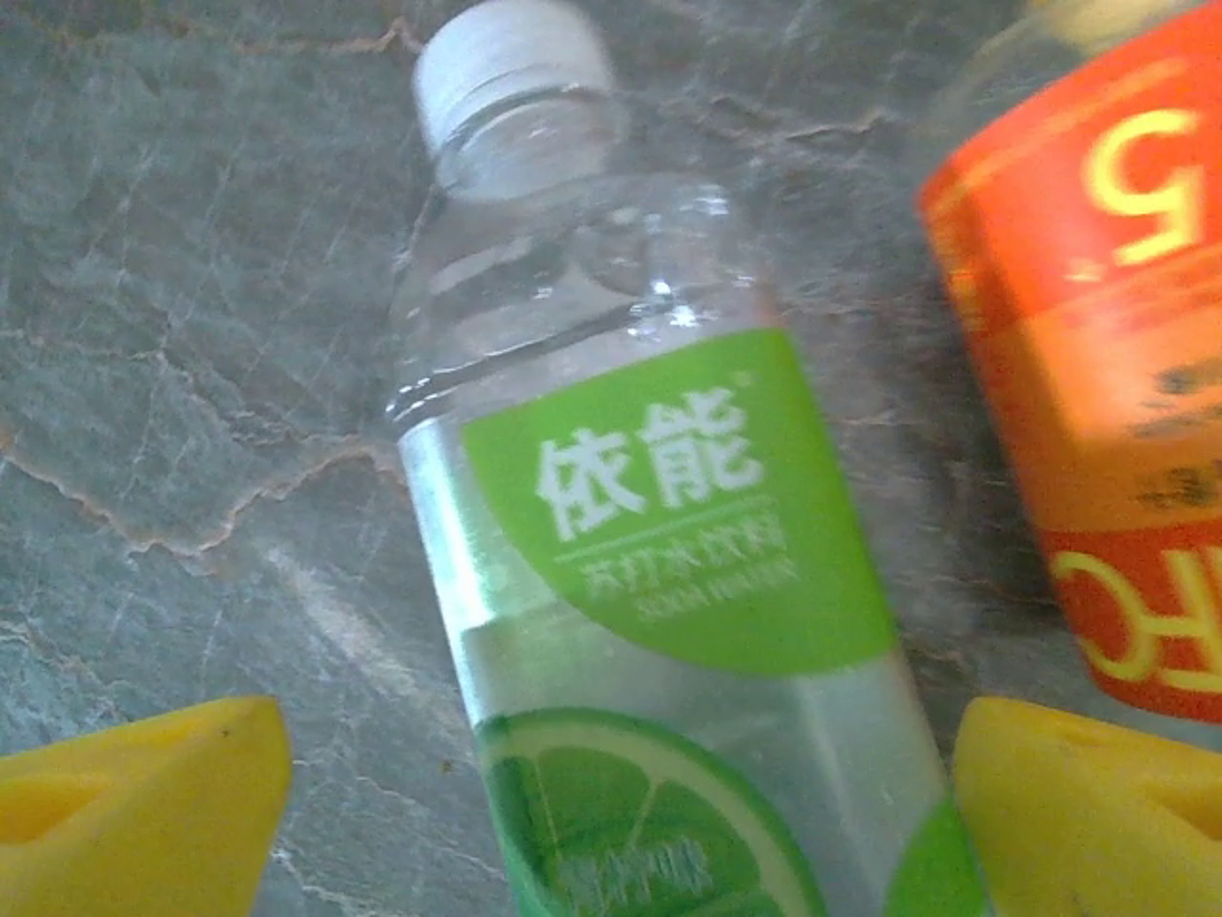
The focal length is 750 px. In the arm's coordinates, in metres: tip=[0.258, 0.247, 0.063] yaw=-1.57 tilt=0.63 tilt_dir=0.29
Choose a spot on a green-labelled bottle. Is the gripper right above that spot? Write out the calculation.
Green-labelled bottle: pixel (652, 574)
Going straight down, the gripper lands at: (621, 733)
Gap right in the picture ≈ 0.006 m
Gap up in the picture ≈ 0.019 m
Picture right, in the arm's axes = (cos(yaw), sin(yaw)) = (cos(-1.57), sin(-1.57)) = (0.001, -1.000)
Picture up, in the arm's axes = (-sin(yaw), cos(yaw)) = (1.000, 0.001)
Move = gap right · picture right + gap up · picture up = 0.006 · (0.001, -1.000) + 0.019 · (1.000, 0.001) = (0.019, -0.006) m
New position = tip + move = (0.258, 0.247) + (0.019, -0.006) = (0.277, 0.241) m
Distance to move = √(0.019² + (-0.006)²) = 0.01992 m
Lined up (within 0.02 m)? 0.01992 < 0.02, so yes
